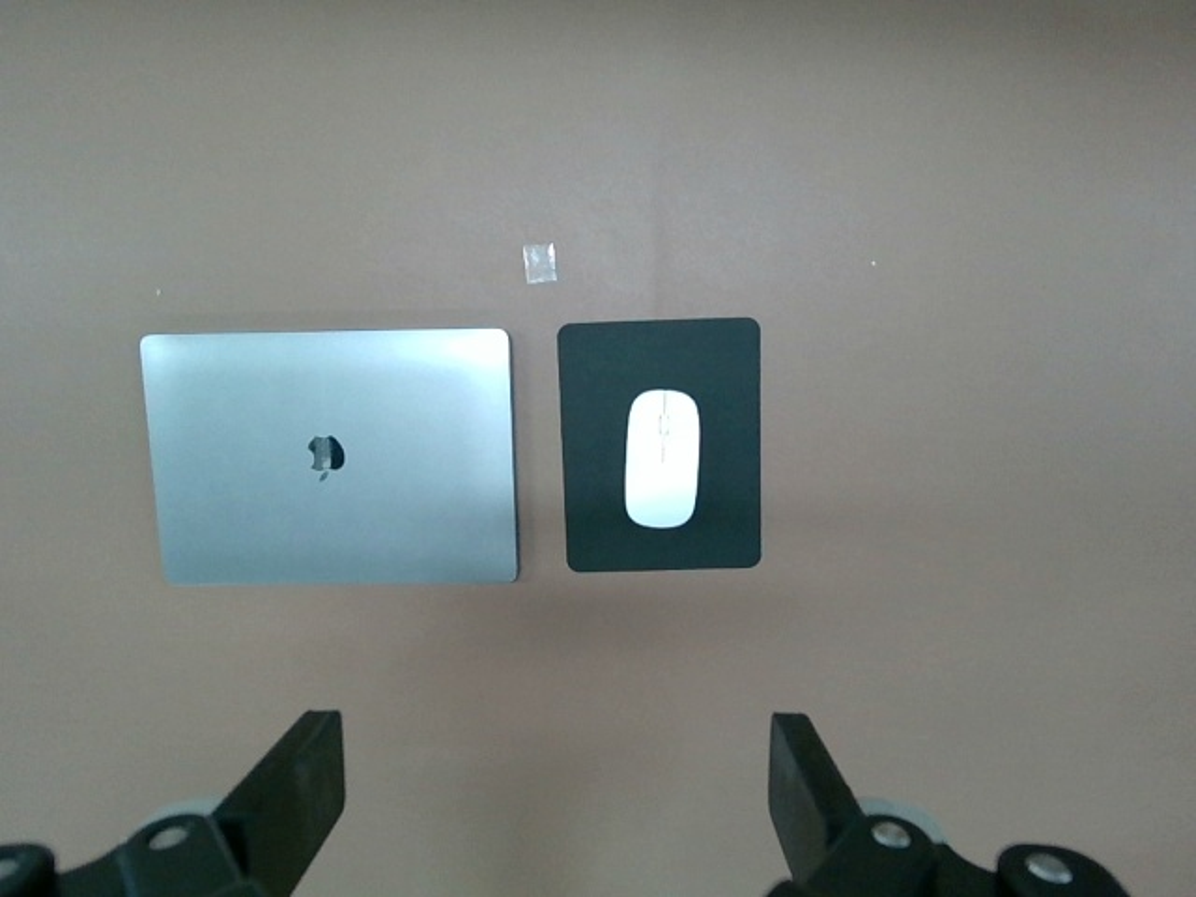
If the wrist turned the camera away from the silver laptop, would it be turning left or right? Right.
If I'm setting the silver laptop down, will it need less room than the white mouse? No.
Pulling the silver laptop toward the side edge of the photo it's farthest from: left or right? Right.
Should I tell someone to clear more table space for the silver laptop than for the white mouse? Yes.
